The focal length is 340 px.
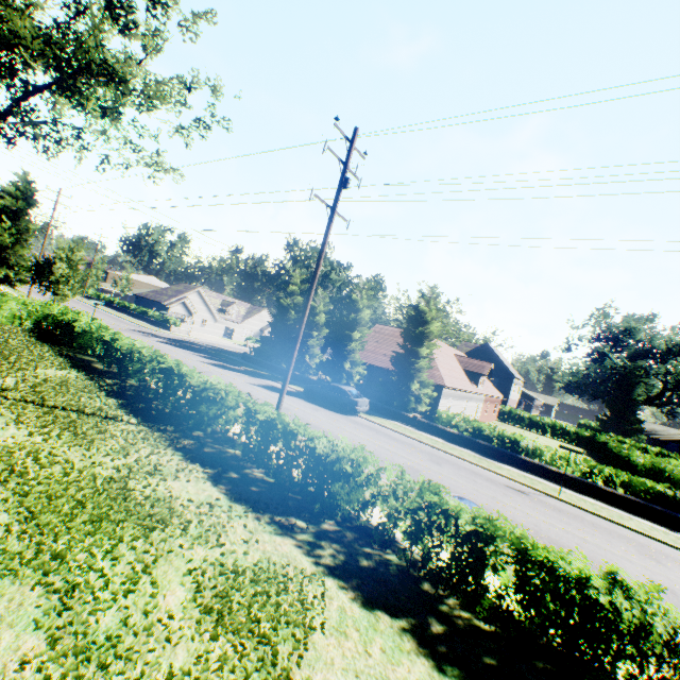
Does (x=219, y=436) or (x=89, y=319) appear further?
(x=89, y=319)

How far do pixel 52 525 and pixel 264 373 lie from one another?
24845 millimetres

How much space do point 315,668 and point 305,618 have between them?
765 mm

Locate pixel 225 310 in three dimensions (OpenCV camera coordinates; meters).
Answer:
(-21.47, -5.49, 63.91)

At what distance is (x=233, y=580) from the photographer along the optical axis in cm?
561

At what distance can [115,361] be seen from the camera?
1623 centimetres

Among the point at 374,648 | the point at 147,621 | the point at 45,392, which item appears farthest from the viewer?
the point at 45,392

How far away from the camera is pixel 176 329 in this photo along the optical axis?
46312mm

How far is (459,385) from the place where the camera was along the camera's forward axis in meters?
31.3

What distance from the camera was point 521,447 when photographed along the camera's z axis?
69.0 feet

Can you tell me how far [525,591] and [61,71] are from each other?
1028 inches

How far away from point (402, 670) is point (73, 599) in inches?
183

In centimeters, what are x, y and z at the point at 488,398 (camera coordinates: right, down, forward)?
(1808, 719, 4147)

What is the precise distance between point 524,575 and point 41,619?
7.13 m

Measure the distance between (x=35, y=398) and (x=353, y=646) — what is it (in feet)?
38.8

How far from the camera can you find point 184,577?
215 inches

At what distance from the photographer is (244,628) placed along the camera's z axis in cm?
480

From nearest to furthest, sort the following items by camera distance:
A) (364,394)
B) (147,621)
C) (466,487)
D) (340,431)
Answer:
(147,621), (466,487), (340,431), (364,394)

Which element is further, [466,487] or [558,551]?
[466,487]

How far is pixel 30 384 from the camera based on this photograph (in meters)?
12.1

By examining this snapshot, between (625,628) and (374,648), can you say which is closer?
(374,648)

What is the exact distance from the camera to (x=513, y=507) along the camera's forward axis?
13.3 meters

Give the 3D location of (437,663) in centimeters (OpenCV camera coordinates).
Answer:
(148, 491, 516)
